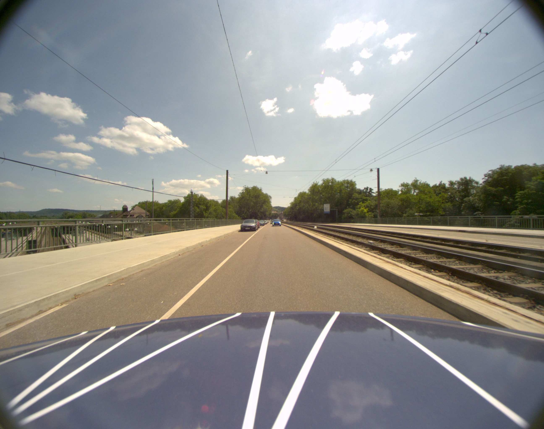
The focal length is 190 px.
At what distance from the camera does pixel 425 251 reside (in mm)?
7577

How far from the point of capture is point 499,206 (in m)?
38.7

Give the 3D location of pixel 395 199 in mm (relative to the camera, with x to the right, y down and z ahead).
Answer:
(30338, -4196, 47163)

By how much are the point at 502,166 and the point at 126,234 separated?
68.7m

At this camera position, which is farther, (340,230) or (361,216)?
(361,216)

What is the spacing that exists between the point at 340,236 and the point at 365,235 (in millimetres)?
1834

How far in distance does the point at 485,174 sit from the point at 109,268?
67.3 metres

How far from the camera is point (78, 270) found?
211 inches

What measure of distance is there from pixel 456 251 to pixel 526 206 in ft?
135

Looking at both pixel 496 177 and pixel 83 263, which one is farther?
pixel 496 177

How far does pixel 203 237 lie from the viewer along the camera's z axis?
45.0ft

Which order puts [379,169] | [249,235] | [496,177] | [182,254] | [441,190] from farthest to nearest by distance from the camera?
[441,190] > [496,177] > [379,169] > [249,235] > [182,254]

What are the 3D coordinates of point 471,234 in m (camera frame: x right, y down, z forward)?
(16.46, 1.53, 15.89)

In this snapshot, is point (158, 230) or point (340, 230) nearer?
point (158, 230)

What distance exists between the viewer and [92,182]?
959 cm

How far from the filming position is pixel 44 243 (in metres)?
7.16

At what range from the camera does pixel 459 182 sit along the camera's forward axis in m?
52.1

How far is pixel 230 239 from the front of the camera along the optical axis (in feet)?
48.3

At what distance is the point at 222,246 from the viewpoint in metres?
11.4

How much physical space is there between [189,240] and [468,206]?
61.5 meters

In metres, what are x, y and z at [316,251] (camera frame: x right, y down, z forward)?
(2.10, 1.65, 9.16)

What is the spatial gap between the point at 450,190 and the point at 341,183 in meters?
28.3

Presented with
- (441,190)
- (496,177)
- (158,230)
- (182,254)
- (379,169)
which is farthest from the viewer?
(441,190)
